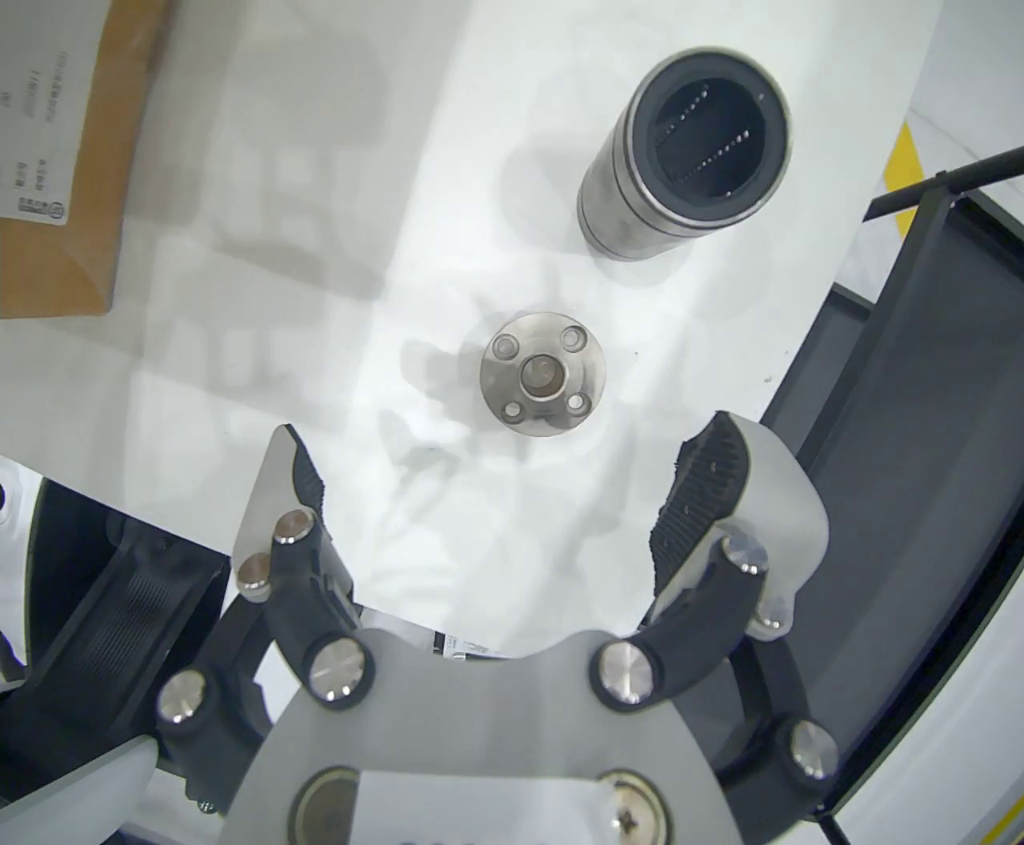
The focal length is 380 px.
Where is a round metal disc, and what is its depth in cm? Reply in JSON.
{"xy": [541, 374], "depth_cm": 16.6}
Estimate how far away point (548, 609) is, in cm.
22.2
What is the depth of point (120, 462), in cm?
20.5
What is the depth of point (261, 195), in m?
0.174
